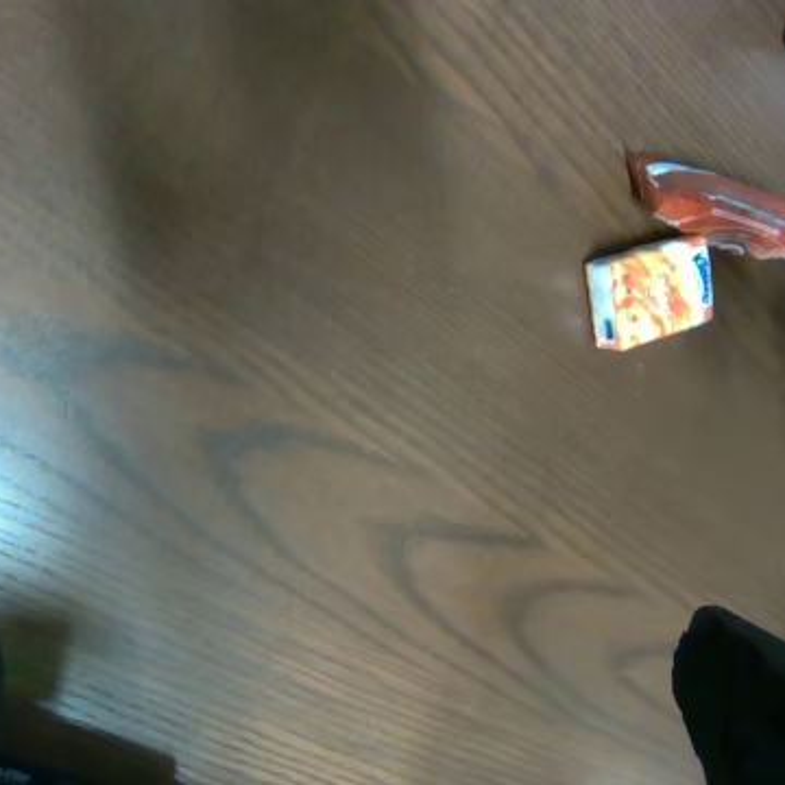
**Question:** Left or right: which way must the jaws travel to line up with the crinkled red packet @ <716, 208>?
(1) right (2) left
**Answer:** (1) right

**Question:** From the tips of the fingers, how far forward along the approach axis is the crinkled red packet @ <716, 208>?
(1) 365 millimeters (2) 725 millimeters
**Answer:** (1) 365 millimeters

